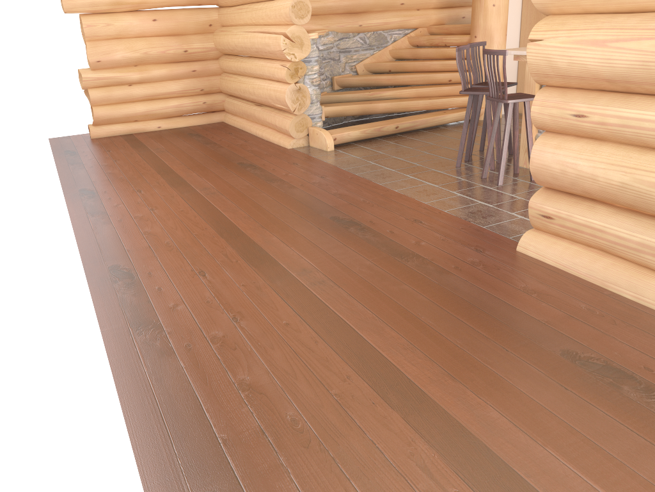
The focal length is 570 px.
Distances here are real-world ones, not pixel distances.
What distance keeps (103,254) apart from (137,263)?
0.41 metres

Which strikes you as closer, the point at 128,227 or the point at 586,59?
the point at 586,59

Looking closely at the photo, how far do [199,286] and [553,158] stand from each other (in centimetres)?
259

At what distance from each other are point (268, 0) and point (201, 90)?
2.55 metres

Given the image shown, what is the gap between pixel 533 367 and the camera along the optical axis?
113 inches

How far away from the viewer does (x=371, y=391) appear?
2776 mm

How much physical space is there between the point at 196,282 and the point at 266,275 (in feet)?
1.65

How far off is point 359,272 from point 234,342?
1.16 metres

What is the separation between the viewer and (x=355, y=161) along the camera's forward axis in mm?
7113

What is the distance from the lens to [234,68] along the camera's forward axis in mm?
9502

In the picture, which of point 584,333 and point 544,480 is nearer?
point 544,480

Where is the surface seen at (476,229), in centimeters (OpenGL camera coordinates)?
(124, 14, -472)

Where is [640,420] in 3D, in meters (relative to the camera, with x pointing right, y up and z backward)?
(1.37, -0.76, -2.47)

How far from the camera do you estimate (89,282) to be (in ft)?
13.7

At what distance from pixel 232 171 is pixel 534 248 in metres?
4.05

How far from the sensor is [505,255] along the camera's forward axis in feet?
13.7

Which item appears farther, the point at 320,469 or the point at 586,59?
the point at 586,59

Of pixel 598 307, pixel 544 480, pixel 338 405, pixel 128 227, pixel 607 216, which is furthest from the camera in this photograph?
pixel 128 227

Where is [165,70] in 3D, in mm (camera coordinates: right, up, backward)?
(-2805, 3050, -9852)

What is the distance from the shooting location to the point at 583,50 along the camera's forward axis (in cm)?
346

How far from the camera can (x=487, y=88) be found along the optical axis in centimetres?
640

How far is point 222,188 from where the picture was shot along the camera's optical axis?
249 inches

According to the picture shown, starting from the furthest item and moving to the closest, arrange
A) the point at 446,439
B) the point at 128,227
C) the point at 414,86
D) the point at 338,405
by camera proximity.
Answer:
the point at 414,86, the point at 128,227, the point at 338,405, the point at 446,439
